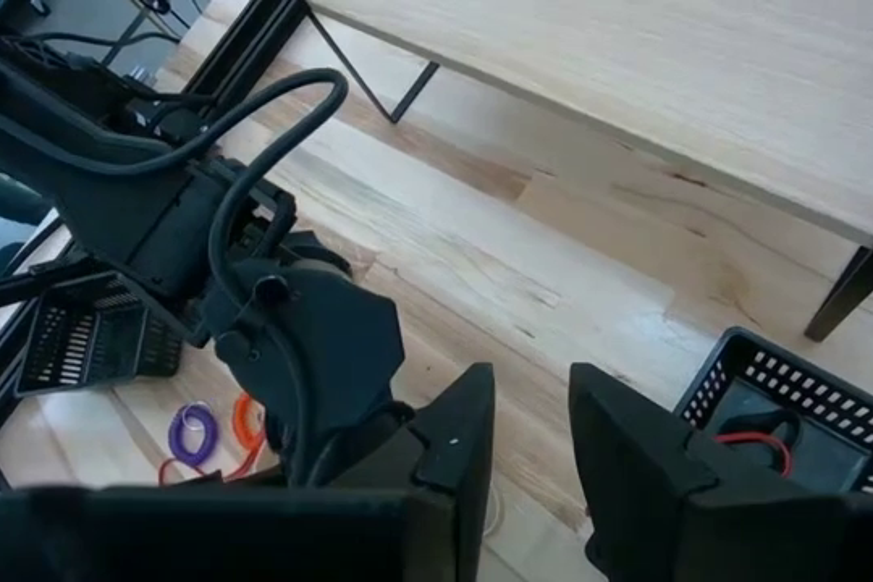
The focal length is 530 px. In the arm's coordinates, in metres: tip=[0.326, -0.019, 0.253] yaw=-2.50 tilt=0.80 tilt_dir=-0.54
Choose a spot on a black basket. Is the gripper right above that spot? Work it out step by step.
Black basket: at (867, 450)
Where the gripper would land: (645, 459)
Offset right in the image ≈ 0.123 m
Offset up in the image ≈ 0.003 m
Image right, in the arm's axes = (cos(yaw), sin(yaw)) = (cos(-2.50), sin(-2.50)) = (-0.801, -0.598)
Image up, in the arm's axes = (-sin(yaw), cos(yaw)) = (0.598, -0.801)
Move = offset right × image right + offset up × image up = 0.123 × (-0.801, -0.598) + 0.003 × (0.598, -0.801) = (-0.097, -0.076) m
New position = tip + move = (0.326, -0.019) + (-0.097, -0.076) = (0.229, -0.095) m
Distance to move = √((-0.097)² + (-0.076)²) = 0.123 m
Lined up (within 0.02 m)? 0.123 ≥ 0.02, so no
